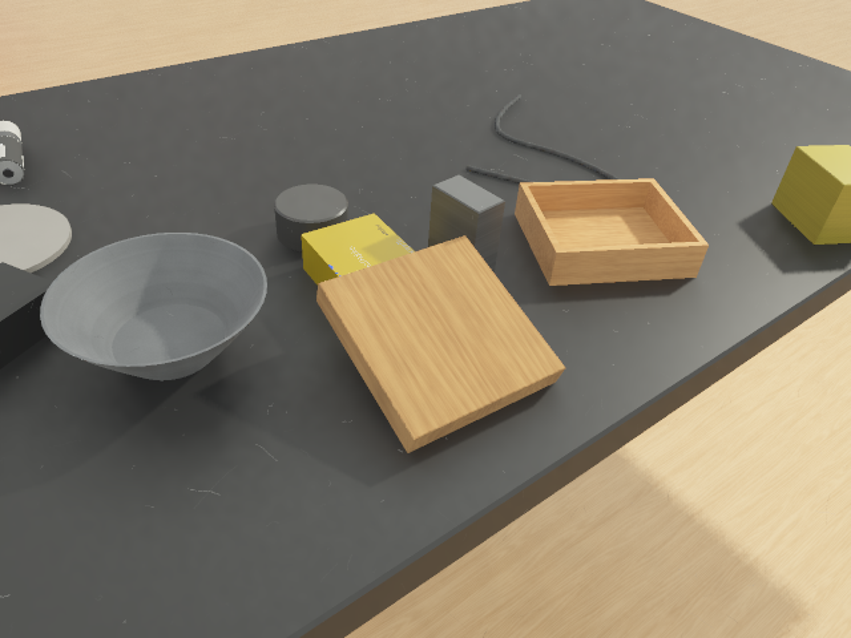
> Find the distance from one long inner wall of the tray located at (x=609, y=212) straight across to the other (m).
0.080 meters
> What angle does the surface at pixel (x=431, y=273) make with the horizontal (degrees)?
16°
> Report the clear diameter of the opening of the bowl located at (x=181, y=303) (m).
0.110 meters
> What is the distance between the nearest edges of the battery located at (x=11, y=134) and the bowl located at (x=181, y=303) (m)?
0.179 meters
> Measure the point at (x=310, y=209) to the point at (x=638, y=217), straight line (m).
0.247 meters
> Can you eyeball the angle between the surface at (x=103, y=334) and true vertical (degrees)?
38°
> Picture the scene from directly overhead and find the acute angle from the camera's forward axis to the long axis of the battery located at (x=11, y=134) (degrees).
29°
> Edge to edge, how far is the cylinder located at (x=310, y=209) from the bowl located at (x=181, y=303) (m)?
0.060 meters
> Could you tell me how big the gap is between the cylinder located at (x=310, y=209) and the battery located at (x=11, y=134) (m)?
0.200 meters
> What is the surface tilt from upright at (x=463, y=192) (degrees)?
90°
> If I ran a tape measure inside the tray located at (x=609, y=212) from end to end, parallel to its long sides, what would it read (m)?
0.097 meters
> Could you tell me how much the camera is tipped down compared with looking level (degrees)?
40°
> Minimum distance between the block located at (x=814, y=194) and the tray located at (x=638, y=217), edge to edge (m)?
0.110 meters
